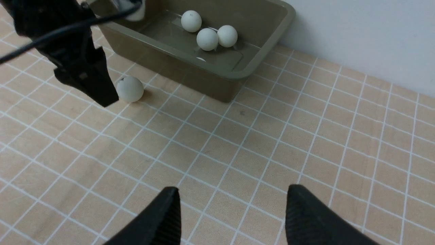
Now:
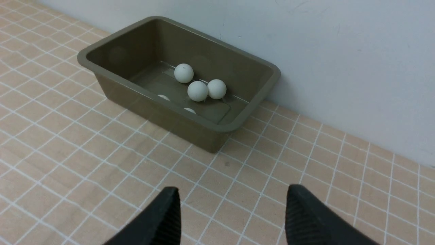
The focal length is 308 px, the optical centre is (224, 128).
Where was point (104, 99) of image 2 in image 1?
[112, 54]
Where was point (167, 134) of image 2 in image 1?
[178, 86]
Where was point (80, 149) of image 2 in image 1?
[93, 105]
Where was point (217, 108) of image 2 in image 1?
[229, 56]
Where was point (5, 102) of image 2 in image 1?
[14, 63]
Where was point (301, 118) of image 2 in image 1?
[319, 61]
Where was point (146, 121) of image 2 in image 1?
[156, 75]
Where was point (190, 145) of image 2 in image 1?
[203, 96]
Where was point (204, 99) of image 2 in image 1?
[214, 48]
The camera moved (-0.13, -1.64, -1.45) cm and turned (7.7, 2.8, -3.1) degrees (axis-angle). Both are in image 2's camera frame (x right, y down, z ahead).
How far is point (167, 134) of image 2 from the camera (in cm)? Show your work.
In image 1: (178, 86)
Lens distortion: small
Corrected for the turn = (178, 86) rotated by (-7.7, -2.8, 3.1) degrees = (164, 125)
Shift in y = 125 - 134 = -9 px, too small to triangulate
Estimated depth ≈ 55.4 cm
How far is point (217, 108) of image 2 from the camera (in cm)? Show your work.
In image 1: (229, 56)
Lens distortion: small
Corrected for the turn = (229, 56) rotated by (-7.7, -2.8, 3.1) degrees = (217, 99)
Shift in y = 99 - 108 = -9 px, too small to triangulate
Estimated depth ≈ 61.5 cm
